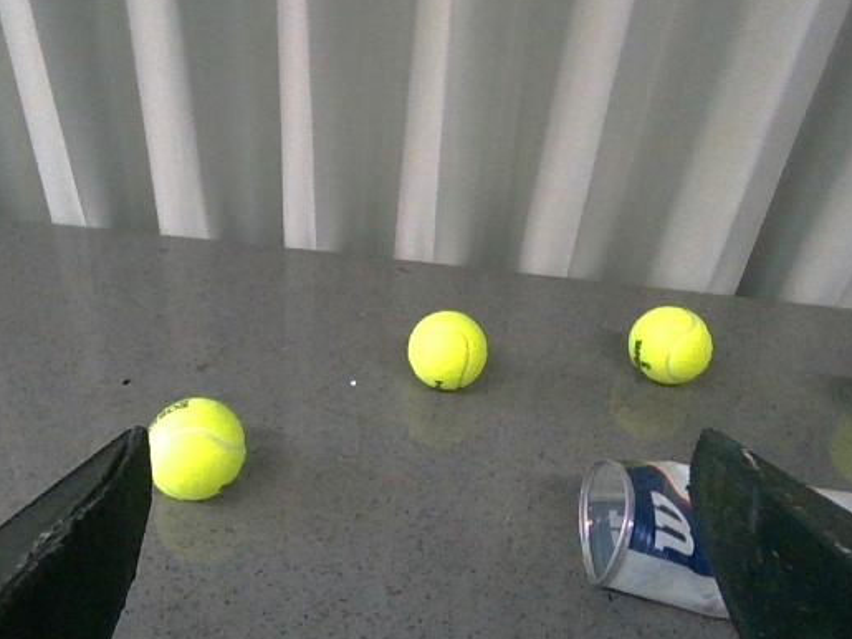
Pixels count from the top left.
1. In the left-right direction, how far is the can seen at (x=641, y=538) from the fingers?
14.9cm to the right
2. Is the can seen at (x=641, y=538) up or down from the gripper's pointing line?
down
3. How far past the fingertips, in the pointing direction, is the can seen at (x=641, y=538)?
17.4cm
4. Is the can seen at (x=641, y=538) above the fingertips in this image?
no
